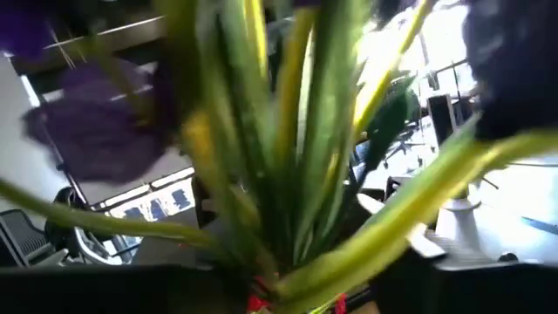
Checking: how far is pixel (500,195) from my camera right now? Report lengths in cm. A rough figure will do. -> 230
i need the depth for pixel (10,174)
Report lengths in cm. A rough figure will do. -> 263
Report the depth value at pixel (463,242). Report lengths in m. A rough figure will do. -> 1.92
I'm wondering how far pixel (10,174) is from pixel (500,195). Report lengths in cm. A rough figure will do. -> 435
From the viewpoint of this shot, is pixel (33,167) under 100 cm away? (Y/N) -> N
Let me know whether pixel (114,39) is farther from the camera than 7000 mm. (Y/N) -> N
